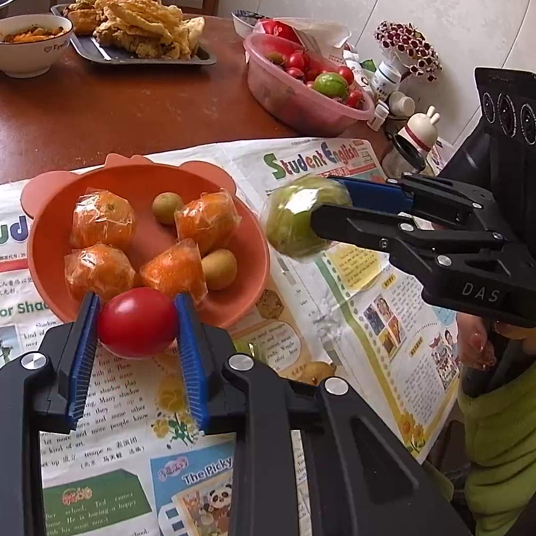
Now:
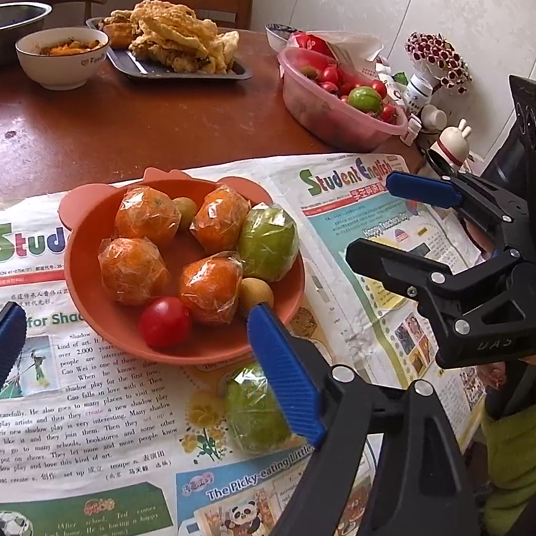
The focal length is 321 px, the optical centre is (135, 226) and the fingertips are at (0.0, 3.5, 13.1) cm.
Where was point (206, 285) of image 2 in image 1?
[168, 272]
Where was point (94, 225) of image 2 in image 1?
[55, 212]
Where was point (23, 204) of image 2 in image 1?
out of view
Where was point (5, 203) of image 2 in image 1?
out of view
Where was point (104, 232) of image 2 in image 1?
[65, 220]
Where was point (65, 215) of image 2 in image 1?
[27, 203]
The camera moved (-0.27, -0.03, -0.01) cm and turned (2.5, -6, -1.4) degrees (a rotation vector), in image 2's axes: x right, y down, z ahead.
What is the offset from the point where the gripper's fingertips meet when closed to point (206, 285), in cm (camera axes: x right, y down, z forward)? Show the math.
Match in image 1: (168, 272)
Lens distortion: small
Corrected for the turn = (168, 272) rotated by (-2.5, 6, 1.4) degrees = (201, 289)
Parallax in x = 201 - 206 = -5 px, too small to triangulate
Depth ≈ 17.1 cm
Right of the camera = (x - centre x) × depth / focal length = (206 - 135) × 17.1 / 321 = 3.8 cm
Down from the camera = (y - centre y) × depth / focal length = (285 - 226) × 17.1 / 321 = 3.1 cm
Offset = (right, down, depth) - fingertips = (3.8, 3.1, 17.1) - (0.0, 3.5, 13.1) = (3.8, -0.4, 4.0) cm
If I closed now, would that point be between the fingertips? no
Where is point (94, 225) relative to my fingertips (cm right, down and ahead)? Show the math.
Match in image 1: (55, 212)
Lens distortion: small
Corrected for the turn = (55, 212) rotated by (-2.5, 6, 1.4) degrees = (90, 225)
Parallax in x = 90 - 94 = -4 px, too small to triangulate
Depth ≈ 20.8 cm
Right of the camera = (x - centre x) × depth / focal length = (94 - 135) × 20.8 / 321 = -2.7 cm
Down from the camera = (y - centre y) × depth / focal length = (225 - 226) × 20.8 / 321 = -0.1 cm
Offset = (right, down, depth) - fingertips = (-2.7, -0.1, 20.8) - (0.0, 3.5, 13.1) = (-2.7, -3.6, 7.7) cm
If I closed now, would that point be between the fingertips? no
